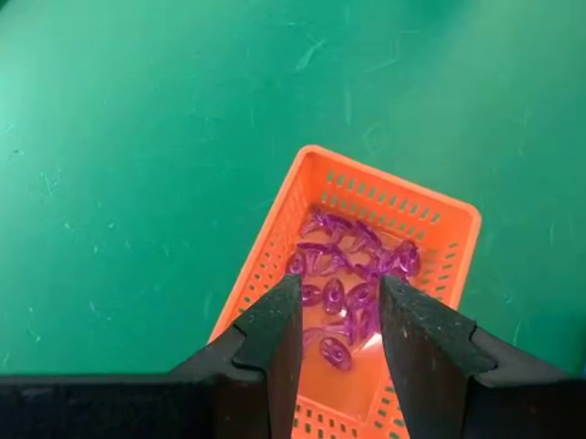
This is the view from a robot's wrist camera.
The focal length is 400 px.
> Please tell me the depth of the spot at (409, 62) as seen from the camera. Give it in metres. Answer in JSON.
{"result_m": 0.326}
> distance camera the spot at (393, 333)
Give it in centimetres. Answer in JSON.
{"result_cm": 9.0}
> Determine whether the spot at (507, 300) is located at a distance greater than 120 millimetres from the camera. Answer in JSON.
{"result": true}
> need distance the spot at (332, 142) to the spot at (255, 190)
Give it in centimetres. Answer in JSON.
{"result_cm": 7.0}
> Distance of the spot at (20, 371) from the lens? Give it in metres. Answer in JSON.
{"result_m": 0.253}
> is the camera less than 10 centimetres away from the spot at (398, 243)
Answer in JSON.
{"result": false}
